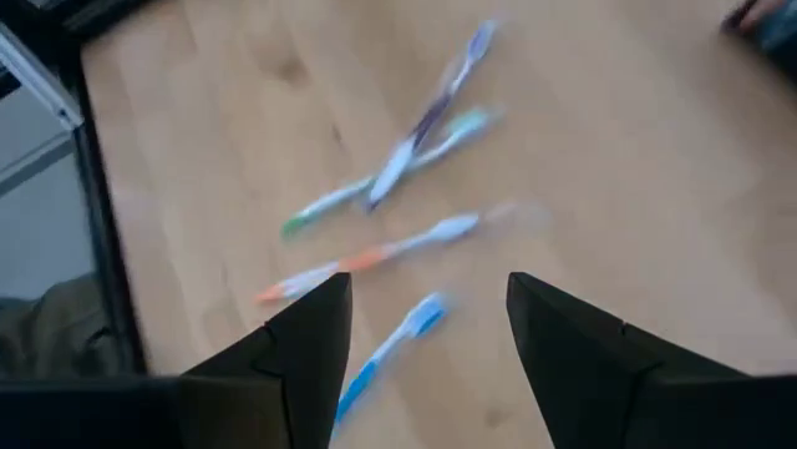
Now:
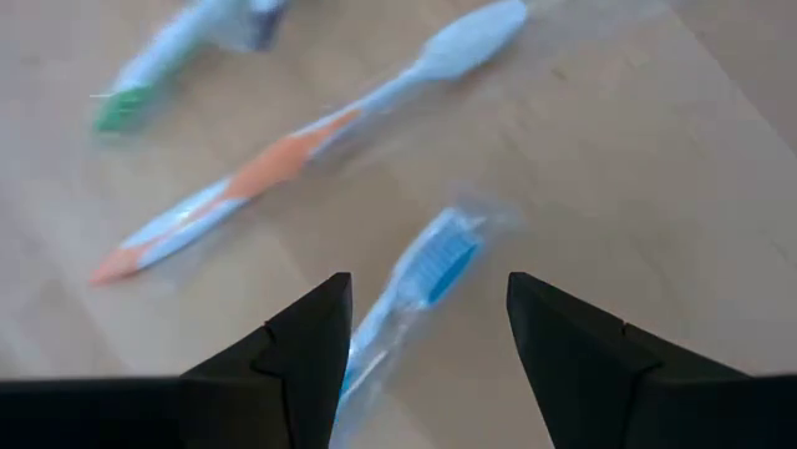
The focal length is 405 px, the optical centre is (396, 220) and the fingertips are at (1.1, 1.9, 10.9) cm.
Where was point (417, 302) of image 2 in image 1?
[411, 334]
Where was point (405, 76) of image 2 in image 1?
[425, 236]
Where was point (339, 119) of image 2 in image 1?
[396, 247]
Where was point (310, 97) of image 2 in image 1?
[385, 235]
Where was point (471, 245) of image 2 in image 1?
[440, 309]
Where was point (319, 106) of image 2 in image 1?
[388, 240]
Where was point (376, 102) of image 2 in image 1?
[412, 245]
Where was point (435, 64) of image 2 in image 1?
[438, 233]
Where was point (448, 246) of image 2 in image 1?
[429, 308]
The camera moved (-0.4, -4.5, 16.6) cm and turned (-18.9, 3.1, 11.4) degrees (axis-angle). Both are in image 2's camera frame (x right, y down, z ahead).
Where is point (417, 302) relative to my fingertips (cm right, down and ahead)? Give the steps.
Same point in image 1: (411, 334)
Lens distortion: small
With the camera's turn undone = (411, 334) rotated by (18.9, -3.1, -11.4) degrees = (397, 195)
Disparity in y = 195 - 302 = -107 px
Pixels from centre = 195 - 220 = -25 px
Depth = (focal length * move down - pixels from centre * move ahead) / disparity = (405 * (-4.5) - (-25) * 16.6) / (-107) = (-1822.5 - (-415)) / (-107) = -1407.5 / (-107) = 13.2 cm
Right of the camera = (x - centre x) * depth / focal length = (417 - 396) * 13.2 / 405 = 0.7 cm
Down from the camera = (y - centre y) * depth / focal length = (302 - 220) * 13.2 / 405 = 2.7 cm
From the fingertips = (right, down, depth) - fingertips = (0.7, 2.7, 13.2) - (1.1, 1.9, 10.9) = (-0.4, 0.8, 2.3) cm
Would the fingertips close on that exact spot? no
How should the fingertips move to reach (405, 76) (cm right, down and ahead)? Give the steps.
Same point in image 1: (425, 236)
Lens distortion: small
With the camera's turn undone = (425, 236) rotated by (18.9, -3.1, -11.4) degrees = (393, 96)
Disparity in y = 96 - 76 = 20 px
Pixels from centre = 96 - 220 = -124 px
Depth = (focal length * move down - pixels from centre * move ahead) / disparity = (405 * (-4.5) - (-124) * 16.6) / 20 = (-1822.5 - (-2058.4)) / 20 = 235.9 / 20 = 11.8 cm
Right of the camera = (x - centre x) * depth / focal length = (405 - 396) * 11.8 / 405 = 0.3 cm
Down from the camera = (y - centre y) * depth / focal length = (76 - 220) * 11.8 / 405 = -4.2 cm
From the fingertips = (right, down, depth) - fingertips = (0.3, -4.2, 11.8) - (1.1, 1.9, 10.9) = (-0.8, -6.1, 0.9) cm
Would the fingertips close on that exact spot? no
